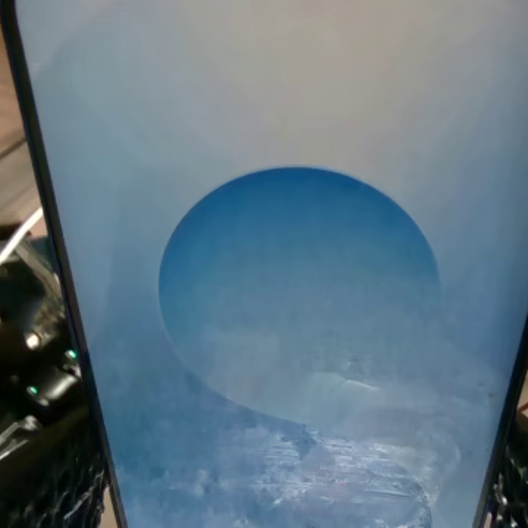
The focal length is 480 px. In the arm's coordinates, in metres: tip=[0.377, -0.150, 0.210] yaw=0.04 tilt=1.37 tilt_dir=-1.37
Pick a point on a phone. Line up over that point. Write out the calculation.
Phone: at (308, 154)
Spot straight below the gripper: (299, 433)
Gap right in the picture ≈ 0.035 m
Gap up in the picture ≈ 0.018 m
Picture right, in the arm's axes = (cos(yaw), sin(yaw)) = (cos(0.04), sin(0.04)) = (0.999, 0.040)
Picture up, in the arm's axes = (-sin(yaw), cos(yaw)) = (-0.040, 0.999)
Move = gap right × picture right + gap up × picture up = 0.035 × (0.999, 0.040) + 0.018 × (-0.040, 0.999) = (0.034, 0.019) m
New position = tip + move = (0.377, -0.150) + (0.034, 0.019) = (0.411, -0.131) m
Length of the move = √(0.034² + 0.019²) = 0.039 m
Lined up before the move (within 0.02 m)? 0.039 ≥ 0.02, so no
